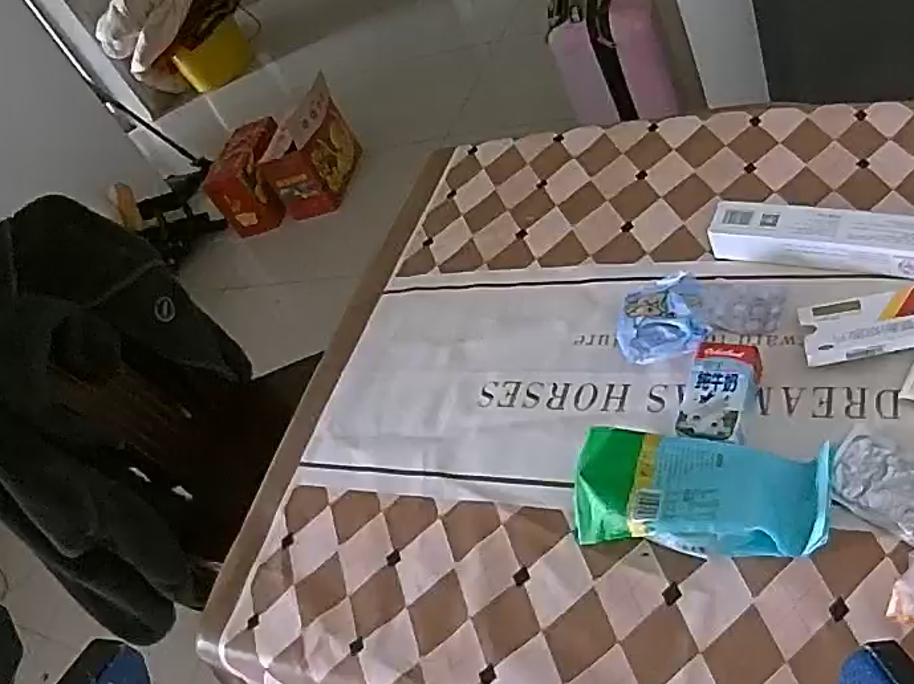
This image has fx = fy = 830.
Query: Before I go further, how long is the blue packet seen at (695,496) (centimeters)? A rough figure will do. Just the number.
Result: 20
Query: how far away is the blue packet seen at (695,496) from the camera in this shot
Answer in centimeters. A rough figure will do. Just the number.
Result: 61
